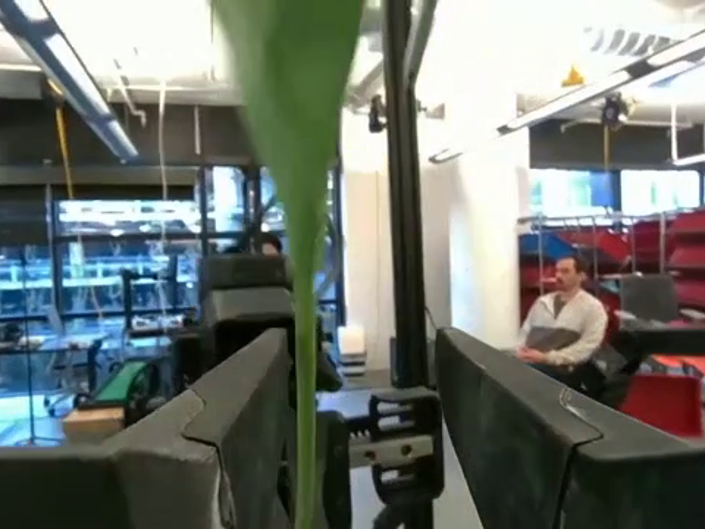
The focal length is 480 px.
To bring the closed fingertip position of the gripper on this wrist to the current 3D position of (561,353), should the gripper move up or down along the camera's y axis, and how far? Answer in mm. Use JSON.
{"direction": "down", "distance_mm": 575}

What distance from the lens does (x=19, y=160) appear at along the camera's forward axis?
424.8 centimetres

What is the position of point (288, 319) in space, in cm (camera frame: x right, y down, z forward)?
(-3.2, 2.8, 23.7)

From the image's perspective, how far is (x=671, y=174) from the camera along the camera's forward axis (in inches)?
210.32

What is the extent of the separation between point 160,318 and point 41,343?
1317 mm

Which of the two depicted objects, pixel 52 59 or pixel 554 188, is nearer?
pixel 52 59

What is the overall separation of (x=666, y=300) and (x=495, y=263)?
1482 millimetres

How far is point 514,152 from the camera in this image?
4.92m

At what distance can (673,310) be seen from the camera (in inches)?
173.68

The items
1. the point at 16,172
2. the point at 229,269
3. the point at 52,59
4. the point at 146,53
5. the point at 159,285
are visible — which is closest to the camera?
the point at 229,269

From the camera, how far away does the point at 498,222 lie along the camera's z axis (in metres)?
4.83

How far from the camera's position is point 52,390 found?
3717 millimetres

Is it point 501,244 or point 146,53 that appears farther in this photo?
point 501,244

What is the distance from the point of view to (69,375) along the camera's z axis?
376.6cm

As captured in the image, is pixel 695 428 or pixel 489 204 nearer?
pixel 695 428

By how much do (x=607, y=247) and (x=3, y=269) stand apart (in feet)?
19.03

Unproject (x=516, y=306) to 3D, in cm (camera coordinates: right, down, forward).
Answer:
(158.6, 40.9, 475.8)

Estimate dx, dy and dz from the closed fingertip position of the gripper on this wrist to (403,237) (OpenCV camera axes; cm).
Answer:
(6.5, -5.7, 54.5)

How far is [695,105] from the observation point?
5.18m

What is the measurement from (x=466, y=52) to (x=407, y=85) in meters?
3.72

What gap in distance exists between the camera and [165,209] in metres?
4.58

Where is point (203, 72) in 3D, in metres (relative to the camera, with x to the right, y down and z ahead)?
(-1.374, -1.763, 4.284)

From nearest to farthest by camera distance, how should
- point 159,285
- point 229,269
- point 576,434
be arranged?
1. point 576,434
2. point 229,269
3. point 159,285

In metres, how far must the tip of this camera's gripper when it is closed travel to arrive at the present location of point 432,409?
0.16

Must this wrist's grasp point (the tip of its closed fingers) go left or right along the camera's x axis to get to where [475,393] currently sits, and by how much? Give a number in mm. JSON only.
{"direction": "right", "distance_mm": 20}

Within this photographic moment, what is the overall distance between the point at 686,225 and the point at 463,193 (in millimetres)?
2086

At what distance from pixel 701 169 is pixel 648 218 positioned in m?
0.97
